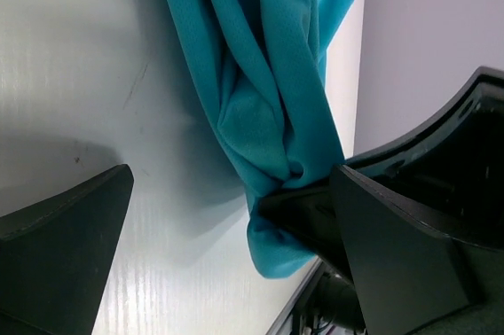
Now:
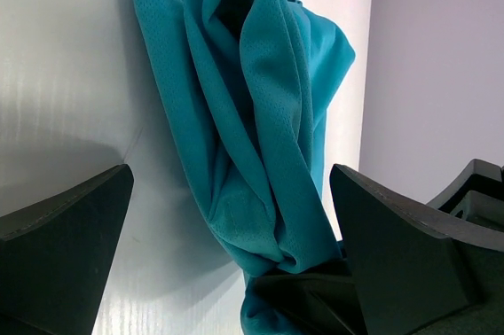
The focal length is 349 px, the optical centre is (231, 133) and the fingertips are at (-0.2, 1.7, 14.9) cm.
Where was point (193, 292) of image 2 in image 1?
[200, 222]
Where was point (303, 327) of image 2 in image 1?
[309, 242]
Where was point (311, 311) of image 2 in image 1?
[318, 227]
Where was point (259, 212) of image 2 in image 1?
[268, 117]
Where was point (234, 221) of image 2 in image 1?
[243, 127]
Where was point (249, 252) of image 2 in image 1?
[256, 166]
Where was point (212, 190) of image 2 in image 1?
[221, 100]
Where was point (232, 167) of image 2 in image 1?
[240, 77]
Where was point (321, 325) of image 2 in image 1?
[327, 241]
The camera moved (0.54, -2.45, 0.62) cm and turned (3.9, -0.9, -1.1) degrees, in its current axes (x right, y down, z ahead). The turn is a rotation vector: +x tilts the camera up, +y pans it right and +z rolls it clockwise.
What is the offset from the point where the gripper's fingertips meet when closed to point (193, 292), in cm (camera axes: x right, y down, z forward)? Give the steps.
Same point in image 1: (200, 222)
Lens distortion: small
Corrected for the turn = (200, 222) rotated by (-3.9, 0.9, 1.1) degrees = (203, 247)
Shift in y = 247 - 292 = -45 px
Pixels from centre = 247 - 133 = 114 px
Depth = (focal length * move down - pixels from centre * move ahead) / shift = (349 * (-2.45) - 114 * 0.62) / (-45) = (-855.05 - 70.68) / (-45) = -925.73 / (-45) = 20.6 cm
Right of the camera = (x - centre x) * depth / focal length = (193 - 231) * 20.6 / 349 = -2.2 cm
Down from the camera = (y - centre y) * depth / focal length = (292 - 133) * 20.6 / 349 = 9.4 cm
From the fingertips = (right, down, depth) - fingertips = (-2.2, 9.4, 20.6) - (-0.2, 1.7, 14.9) = (-2.0, 7.7, 5.7) cm
If I closed now, would that point be between the fingertips? no
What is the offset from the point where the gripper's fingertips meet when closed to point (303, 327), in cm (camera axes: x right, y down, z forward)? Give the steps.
Same point in image 1: (309, 242)
Lens distortion: small
Corrected for the turn = (309, 242) rotated by (-3.9, 0.9, 1.1) degrees = (314, 271)
Shift in y = 271 - 327 = -56 px
Pixels from centre = 271 - 133 = 138 px
Depth = (focal length * move down - pixels from centre * move ahead) / shift = (349 * (-2.45) - 138 * 0.62) / (-56) = (-855.05 - 85.56) / (-56) = -940.61 / (-56) = 16.8 cm
Right of the camera ~ 3.5 cm
Down from the camera ~ 9.5 cm
From the fingertips = (right, down, depth) - fingertips = (3.5, 9.5, 16.8) - (-0.2, 1.7, 14.9) = (3.7, 7.8, 1.9) cm
If I closed now, would that point be between the fingertips? no
